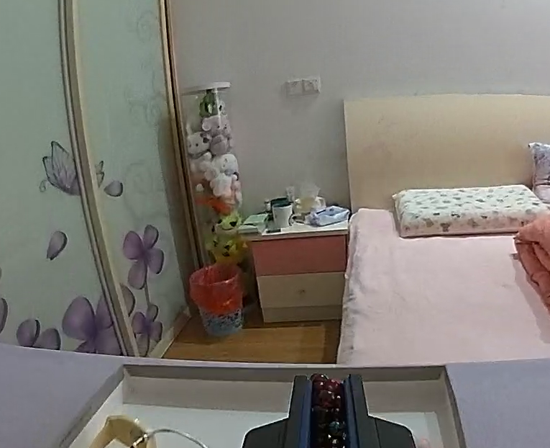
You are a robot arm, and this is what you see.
Pixel (130, 225) appears at a camera distance of 187 cm.
In this photo, of pixel (505, 132) and pixel (90, 173), the more distant one is pixel (505, 132).
The straight-line distance between pixel (211, 169) and pixel (130, 225) is 52 cm.
